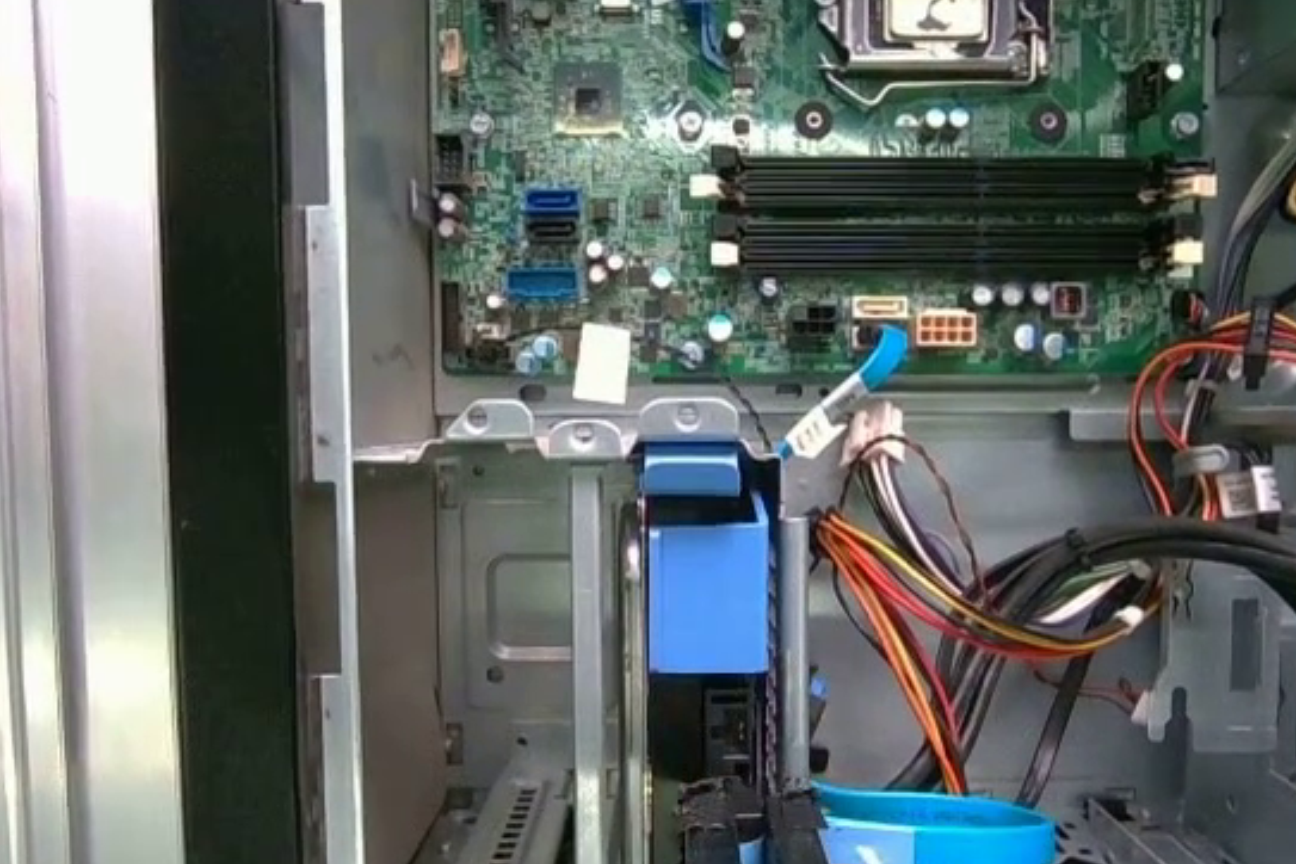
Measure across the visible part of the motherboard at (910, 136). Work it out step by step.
Real span ≈ 24.6 cm
Opposite edges: (433, 136), (1201, 136)
Apparent span = 1201 − 433 = 768 px
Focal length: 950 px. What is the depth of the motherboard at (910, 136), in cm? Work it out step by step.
Depth = focal length × real span ÷ apparent span = 950 × 24.6 ÷ 768 = 30.4 cm
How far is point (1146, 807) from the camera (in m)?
0.33
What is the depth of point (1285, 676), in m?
0.32
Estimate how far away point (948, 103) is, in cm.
30.2
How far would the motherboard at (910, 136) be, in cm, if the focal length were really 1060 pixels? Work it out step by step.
Depth = focal length × real span ÷ apparent span = 1060 × 24.6 ÷ 768 = 34.0 cm
